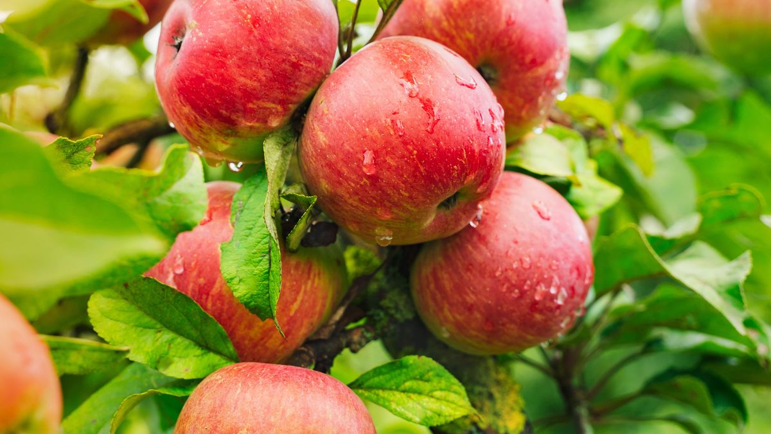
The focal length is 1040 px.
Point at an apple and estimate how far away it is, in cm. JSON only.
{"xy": [403, 143], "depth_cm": 36.4}
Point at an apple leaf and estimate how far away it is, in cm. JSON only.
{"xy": [161, 328], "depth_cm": 39.1}
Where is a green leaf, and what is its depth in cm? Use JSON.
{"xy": [252, 251], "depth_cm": 37.3}
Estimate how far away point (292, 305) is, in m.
0.398
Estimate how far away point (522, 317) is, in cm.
41.0
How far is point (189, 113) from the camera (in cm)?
38.1
